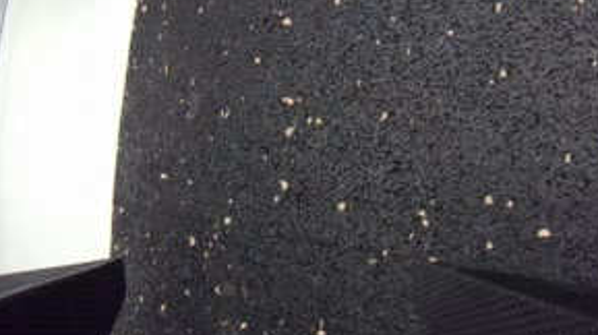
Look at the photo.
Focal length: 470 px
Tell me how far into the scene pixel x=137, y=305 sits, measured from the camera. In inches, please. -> approximately 13.9 inches
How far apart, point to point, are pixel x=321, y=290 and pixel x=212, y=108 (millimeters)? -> approximately 140 millimeters
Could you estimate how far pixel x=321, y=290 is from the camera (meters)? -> approximately 0.265 meters
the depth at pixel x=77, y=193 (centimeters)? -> approximately 41.9 centimeters
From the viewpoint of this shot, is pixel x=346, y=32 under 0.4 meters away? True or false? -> true
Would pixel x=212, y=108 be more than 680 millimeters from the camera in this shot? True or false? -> false
